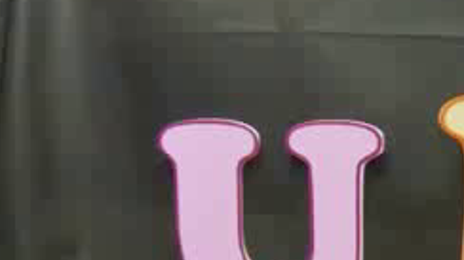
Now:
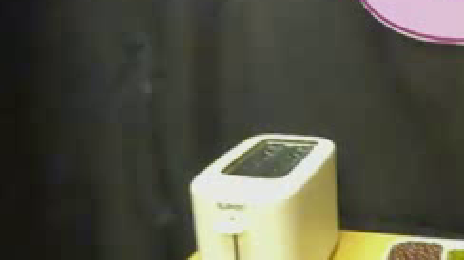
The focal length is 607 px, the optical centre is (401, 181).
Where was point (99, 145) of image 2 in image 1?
out of view
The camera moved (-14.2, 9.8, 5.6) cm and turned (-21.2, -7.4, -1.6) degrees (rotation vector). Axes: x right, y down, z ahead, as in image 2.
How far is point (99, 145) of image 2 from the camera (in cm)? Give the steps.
In image 1: out of view, so can't triangulate
Depth by eye ≈ 80.4 cm
